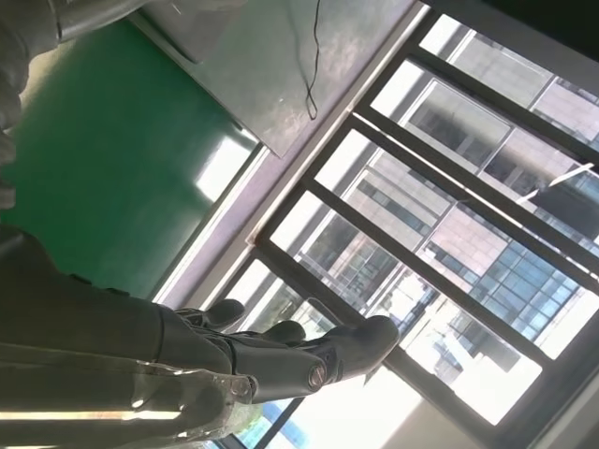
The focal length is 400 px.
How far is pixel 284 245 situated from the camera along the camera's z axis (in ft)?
10.031

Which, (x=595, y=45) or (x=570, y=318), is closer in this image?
(x=595, y=45)

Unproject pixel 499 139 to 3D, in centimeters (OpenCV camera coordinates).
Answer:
(139.5, -59.2, 283.9)

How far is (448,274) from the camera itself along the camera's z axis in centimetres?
276.2

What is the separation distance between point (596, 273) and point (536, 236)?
0.403 m

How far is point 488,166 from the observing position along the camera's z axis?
282.7cm

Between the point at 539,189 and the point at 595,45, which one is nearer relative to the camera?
the point at 595,45

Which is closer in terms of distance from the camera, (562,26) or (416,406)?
(562,26)

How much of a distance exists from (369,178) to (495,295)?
3.851 feet

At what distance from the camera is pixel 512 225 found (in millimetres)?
2723

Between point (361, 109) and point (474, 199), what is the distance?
1.065 meters

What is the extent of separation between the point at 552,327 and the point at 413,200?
3.925ft

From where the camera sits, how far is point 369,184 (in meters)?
2.997

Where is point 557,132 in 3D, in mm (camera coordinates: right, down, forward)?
(1733, -620, 2730)

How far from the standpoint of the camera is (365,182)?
300.3cm

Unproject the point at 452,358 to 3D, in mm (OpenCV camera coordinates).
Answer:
(1007, 886, 2653)

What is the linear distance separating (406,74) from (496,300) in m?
1.756

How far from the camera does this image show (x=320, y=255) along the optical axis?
2.982m

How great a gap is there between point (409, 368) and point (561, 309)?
1.027 meters

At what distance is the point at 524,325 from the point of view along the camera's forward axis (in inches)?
102.16

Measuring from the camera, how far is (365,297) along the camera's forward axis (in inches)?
112.50
